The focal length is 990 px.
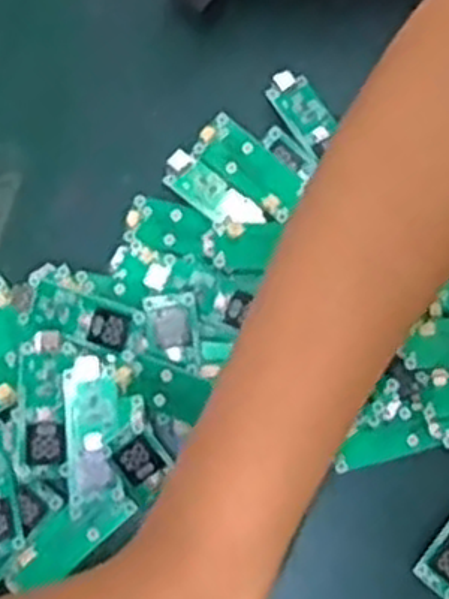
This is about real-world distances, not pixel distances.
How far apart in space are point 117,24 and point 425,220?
0.537 feet

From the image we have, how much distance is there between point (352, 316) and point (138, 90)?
0.468ft

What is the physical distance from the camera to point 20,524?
1.218 feet

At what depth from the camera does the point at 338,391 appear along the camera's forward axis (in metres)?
0.317

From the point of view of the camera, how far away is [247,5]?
39.7 centimetres

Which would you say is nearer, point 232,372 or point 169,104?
point 232,372

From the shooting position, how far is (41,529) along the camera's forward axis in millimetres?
373

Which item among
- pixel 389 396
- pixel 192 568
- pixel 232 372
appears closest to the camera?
pixel 192 568

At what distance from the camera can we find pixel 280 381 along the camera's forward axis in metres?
0.316

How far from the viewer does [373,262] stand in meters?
0.318

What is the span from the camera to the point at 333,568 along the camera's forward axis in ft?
1.225

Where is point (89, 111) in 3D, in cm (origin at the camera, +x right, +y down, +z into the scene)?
(-5.5, -7.6, 39.9)

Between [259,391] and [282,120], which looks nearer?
[259,391]

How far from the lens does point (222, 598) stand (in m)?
0.288

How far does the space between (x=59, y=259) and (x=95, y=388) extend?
5.4 cm

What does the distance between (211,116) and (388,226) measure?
0.358ft

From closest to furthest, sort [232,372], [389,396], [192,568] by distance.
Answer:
[192,568], [232,372], [389,396]

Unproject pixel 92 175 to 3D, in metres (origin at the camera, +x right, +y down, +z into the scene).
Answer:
(-0.053, -0.049, 0.396)

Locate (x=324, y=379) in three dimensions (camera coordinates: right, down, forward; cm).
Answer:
(3.2, 2.5, 31.6)

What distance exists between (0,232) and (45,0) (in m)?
0.098

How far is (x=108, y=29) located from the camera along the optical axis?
0.401 m

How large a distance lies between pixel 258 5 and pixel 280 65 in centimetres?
2.7

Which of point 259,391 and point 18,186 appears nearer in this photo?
point 259,391
